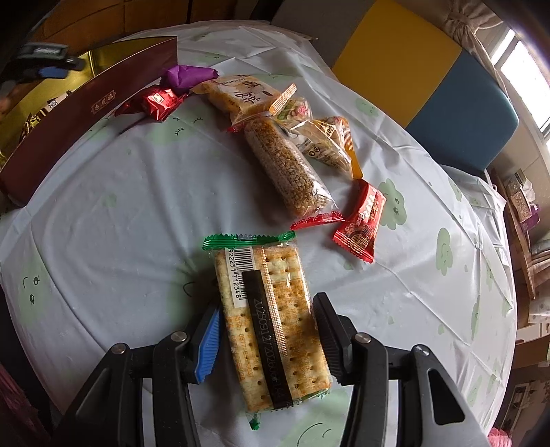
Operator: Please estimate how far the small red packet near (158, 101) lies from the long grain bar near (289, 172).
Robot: I'd say 143 mm.
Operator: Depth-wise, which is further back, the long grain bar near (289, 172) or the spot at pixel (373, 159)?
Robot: The spot at pixel (373, 159) is deeper.
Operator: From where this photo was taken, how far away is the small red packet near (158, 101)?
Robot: The depth is 145 mm.
